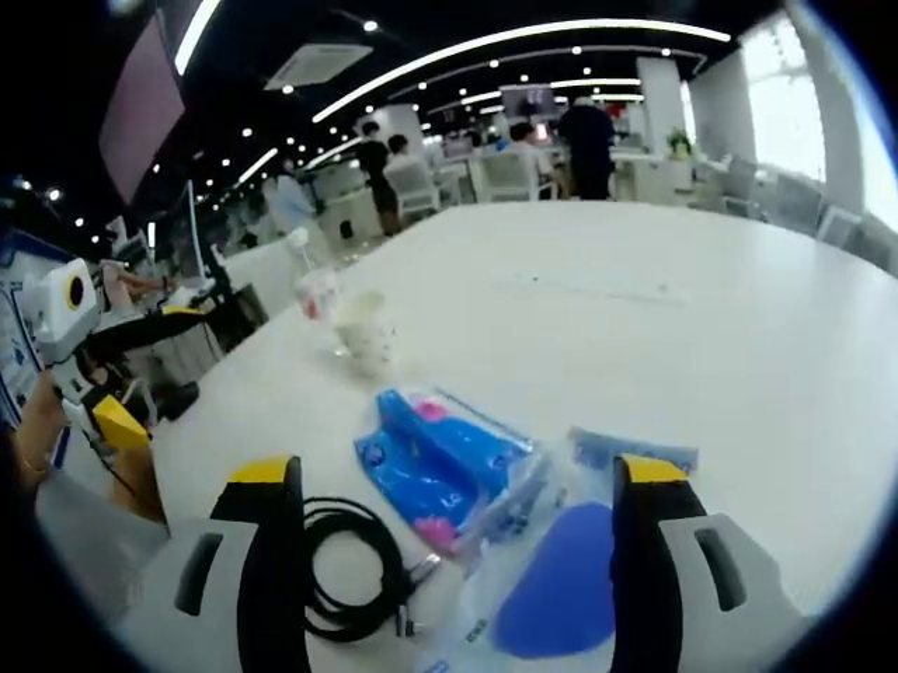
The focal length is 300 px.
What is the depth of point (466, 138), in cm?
289.9
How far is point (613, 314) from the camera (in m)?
0.33
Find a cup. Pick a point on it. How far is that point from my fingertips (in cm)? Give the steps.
Where the fingertips would meet: pixel (479, 452), depth ≈ 12.8 cm
Cup: pixel (362, 325), depth ≈ 28.6 cm
Ahead = object depth − fingertip depth = 28.6 − 12.8 = 15.8 cm
Right of the fingertips ≈ -10.3 cm
Down from the fingertips ≈ -6.1 cm
Straight-line distance = √(ahead² + right² + down²) = √(15.8² + (-10.3)² + (-6.1)²) = 19.8 cm
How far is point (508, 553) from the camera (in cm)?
14.4
